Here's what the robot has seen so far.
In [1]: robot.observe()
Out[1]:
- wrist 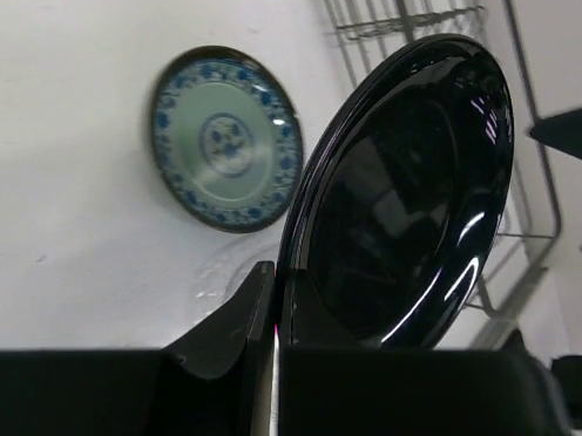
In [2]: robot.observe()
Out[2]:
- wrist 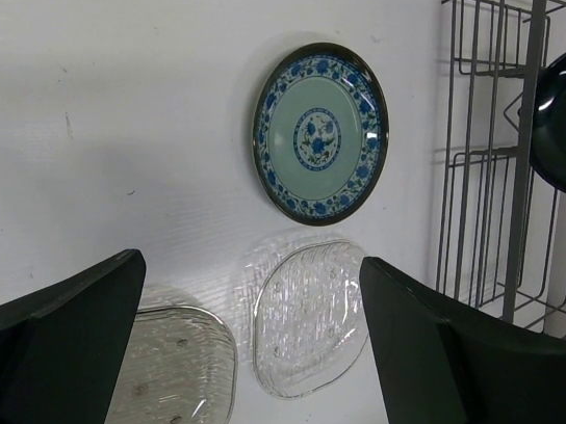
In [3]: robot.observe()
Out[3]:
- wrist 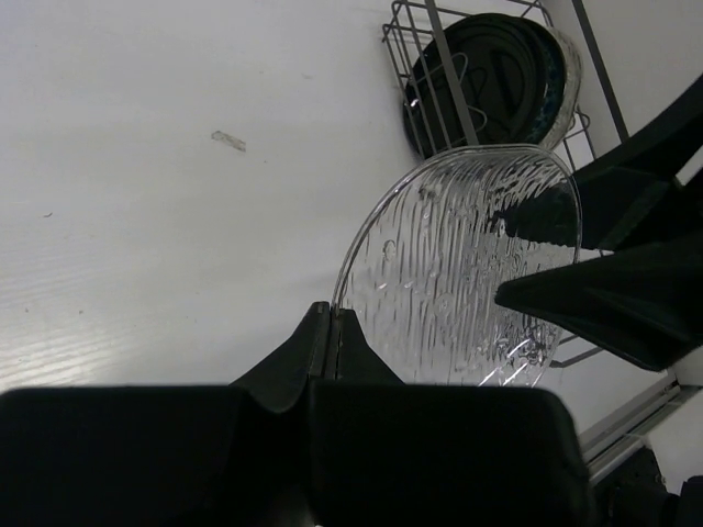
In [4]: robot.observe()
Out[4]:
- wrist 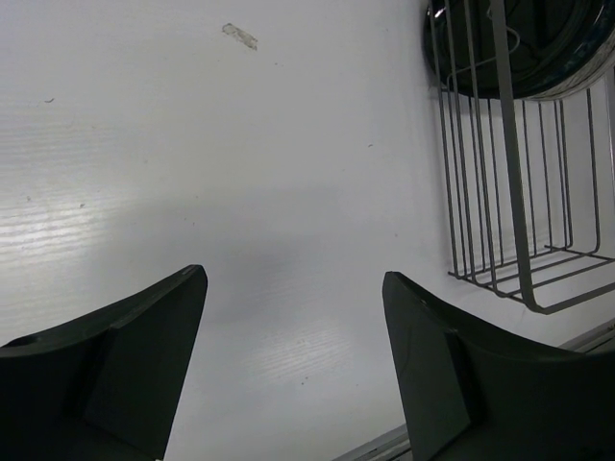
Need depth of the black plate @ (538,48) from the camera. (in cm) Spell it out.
Thirty-two centimetres

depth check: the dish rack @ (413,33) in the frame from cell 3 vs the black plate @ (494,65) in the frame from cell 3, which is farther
The dish rack

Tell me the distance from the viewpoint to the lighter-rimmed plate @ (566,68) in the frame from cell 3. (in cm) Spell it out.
Thirty-nine centimetres

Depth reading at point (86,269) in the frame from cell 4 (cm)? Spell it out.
Twenty-six centimetres

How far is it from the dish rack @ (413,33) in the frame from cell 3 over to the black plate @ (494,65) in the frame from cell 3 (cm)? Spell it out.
Twelve centimetres

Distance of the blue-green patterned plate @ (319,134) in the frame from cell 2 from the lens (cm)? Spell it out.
Thirty-six centimetres

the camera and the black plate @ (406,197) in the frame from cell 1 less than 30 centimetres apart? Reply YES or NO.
YES

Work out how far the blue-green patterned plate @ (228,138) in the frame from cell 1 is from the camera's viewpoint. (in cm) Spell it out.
Thirty-eight centimetres

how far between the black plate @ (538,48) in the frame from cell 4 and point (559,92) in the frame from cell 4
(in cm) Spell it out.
Six centimetres

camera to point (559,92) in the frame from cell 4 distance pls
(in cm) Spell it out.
Thirty-five centimetres

